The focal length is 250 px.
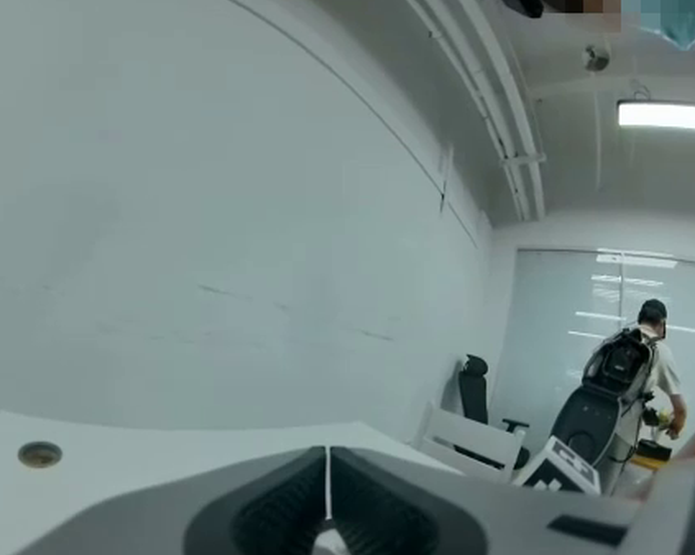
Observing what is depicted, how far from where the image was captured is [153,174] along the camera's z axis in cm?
55.6

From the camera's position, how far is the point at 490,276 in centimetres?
255.9

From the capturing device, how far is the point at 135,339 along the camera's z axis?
501 millimetres

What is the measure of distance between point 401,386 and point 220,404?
1052mm

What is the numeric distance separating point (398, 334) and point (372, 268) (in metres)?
0.419

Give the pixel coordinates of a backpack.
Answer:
(621, 376)

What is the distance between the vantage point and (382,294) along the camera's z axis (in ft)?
3.998

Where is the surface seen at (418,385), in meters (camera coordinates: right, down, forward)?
(0.478, 0.698, 1.507)

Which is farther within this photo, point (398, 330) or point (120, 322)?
point (398, 330)

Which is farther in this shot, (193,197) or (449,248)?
(449,248)

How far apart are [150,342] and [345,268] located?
2.475 ft

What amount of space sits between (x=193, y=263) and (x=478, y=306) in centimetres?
248.1

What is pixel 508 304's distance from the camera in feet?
7.704

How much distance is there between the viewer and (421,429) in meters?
0.812

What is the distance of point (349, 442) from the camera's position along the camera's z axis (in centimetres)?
51.4

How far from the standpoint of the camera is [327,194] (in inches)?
38.86

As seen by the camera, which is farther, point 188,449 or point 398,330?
point 398,330

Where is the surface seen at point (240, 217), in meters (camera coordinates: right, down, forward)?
(-0.326, -0.194, 0.737)
